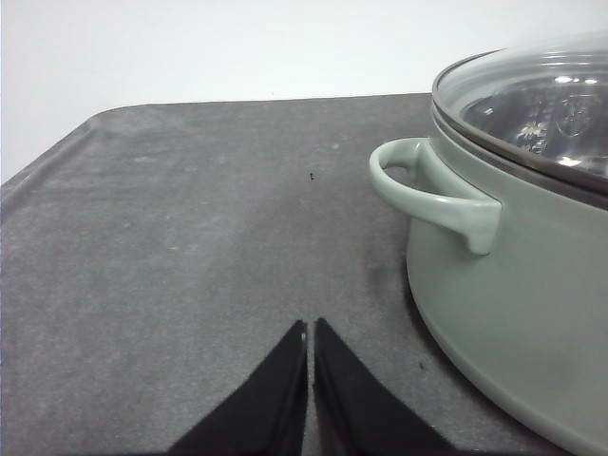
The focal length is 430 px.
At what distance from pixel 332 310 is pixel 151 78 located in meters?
0.575

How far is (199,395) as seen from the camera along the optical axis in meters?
0.249

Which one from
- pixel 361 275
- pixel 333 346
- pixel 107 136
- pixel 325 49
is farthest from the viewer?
pixel 325 49

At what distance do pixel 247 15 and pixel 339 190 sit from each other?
374mm

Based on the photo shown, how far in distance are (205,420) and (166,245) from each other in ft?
1.053

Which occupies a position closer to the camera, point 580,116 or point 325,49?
point 580,116

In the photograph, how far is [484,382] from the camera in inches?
8.48

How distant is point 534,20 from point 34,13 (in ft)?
2.495

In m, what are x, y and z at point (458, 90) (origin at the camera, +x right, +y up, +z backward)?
(0.084, 0.081, -0.256)

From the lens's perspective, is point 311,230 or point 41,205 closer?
point 311,230

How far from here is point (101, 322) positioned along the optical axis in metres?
0.302

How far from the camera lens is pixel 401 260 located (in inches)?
13.59

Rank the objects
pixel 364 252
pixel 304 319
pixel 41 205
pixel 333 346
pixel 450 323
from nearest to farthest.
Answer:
pixel 333 346
pixel 450 323
pixel 304 319
pixel 364 252
pixel 41 205

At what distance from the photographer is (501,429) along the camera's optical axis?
22.3 centimetres

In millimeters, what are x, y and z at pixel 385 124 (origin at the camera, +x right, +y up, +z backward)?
(97, 145, -611)

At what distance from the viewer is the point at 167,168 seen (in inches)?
20.32

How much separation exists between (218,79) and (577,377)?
672 mm

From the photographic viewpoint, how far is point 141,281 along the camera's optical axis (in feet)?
1.108

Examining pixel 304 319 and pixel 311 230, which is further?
pixel 311 230

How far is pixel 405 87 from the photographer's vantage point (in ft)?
2.374

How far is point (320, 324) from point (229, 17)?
0.652m

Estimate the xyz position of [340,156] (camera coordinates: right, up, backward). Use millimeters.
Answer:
(30, 87, -525)

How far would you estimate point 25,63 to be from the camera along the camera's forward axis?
68.4 centimetres
